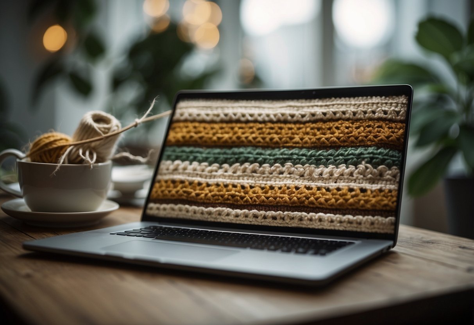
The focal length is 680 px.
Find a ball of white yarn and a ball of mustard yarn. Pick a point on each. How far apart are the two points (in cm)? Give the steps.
Ball of white yarn: pixel (94, 131), depth ≈ 85.1 cm
Ball of mustard yarn: pixel (49, 147), depth ≈ 84.4 cm
Offset in the image plane ≈ 5.9 cm
Depth offset = 85.1 − 84.4 = 0.7 cm
Total distance = √(offset in the image plane² + depth offset²) = √(5.9² + 0.7²) = 5.9 cm
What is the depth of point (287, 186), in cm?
79.3
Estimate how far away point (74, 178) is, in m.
0.84
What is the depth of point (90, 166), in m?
0.84
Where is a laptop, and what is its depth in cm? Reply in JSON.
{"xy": [267, 187], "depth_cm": 80.3}
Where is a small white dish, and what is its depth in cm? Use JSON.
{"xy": [130, 177], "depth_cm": 107.0}
